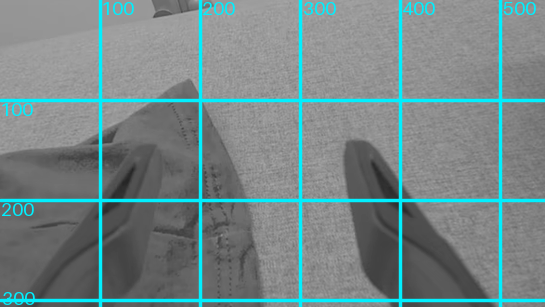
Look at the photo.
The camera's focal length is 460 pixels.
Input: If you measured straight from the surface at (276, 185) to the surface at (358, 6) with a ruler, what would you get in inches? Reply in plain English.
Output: I get 7.7 inches.
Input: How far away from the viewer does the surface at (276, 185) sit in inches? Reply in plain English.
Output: 9.0 inches.
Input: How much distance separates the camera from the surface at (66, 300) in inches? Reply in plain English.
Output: It's 2.7 inches away.
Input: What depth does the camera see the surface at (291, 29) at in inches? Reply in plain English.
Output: About 13.4 inches.
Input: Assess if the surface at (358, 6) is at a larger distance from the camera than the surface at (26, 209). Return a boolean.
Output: True
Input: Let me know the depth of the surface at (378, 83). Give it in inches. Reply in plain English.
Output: That's 10.8 inches.
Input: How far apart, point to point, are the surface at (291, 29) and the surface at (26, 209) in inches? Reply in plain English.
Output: 8.8 inches or so.
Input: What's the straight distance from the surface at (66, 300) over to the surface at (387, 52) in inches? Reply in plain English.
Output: Best guess: 10.5 inches.
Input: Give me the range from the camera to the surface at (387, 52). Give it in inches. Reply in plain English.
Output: The camera is 11.8 inches from the surface at (387, 52).
